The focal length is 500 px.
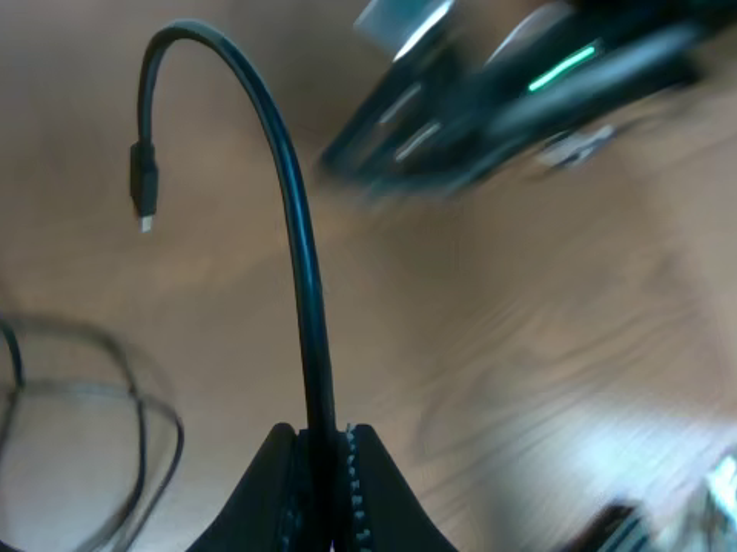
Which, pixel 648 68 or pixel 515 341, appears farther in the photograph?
pixel 515 341

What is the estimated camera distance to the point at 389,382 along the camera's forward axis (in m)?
0.468

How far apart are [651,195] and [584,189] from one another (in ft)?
0.520

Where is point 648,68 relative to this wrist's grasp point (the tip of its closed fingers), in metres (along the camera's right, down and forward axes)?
(0.144, -0.135, 0.158)

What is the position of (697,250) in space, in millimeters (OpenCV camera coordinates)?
(491, -38, 787)

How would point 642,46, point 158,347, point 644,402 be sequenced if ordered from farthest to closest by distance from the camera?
point 644,402, point 158,347, point 642,46

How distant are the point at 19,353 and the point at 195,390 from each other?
0.124 m

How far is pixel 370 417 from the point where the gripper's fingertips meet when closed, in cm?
36.5

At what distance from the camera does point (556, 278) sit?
636mm

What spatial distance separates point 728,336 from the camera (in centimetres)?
80.5

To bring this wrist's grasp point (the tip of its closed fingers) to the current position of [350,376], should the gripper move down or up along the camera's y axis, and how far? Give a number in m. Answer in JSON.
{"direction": "down", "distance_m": 0.056}

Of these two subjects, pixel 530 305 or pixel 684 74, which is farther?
pixel 530 305

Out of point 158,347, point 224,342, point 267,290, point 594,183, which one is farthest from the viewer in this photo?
point 594,183

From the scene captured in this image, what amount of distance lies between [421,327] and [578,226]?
12.41 inches

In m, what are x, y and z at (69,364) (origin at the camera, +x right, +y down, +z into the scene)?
(-0.211, 0.062, 0.334)

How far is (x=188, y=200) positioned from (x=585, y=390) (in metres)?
0.492

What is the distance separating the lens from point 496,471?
1.655 feet

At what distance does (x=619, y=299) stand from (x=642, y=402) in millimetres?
133

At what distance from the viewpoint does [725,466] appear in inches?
27.51

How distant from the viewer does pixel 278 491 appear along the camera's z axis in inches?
2.65

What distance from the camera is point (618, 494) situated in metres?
0.586

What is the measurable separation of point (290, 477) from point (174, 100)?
0.434 metres

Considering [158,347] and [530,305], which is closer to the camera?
[158,347]

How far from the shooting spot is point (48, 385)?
0.323m

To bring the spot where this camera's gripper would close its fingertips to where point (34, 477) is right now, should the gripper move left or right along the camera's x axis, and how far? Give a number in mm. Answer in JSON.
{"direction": "left", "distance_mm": 209}

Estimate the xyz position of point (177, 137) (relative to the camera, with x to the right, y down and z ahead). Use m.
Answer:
(-0.168, -0.122, 0.424)

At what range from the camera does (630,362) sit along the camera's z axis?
66.6cm
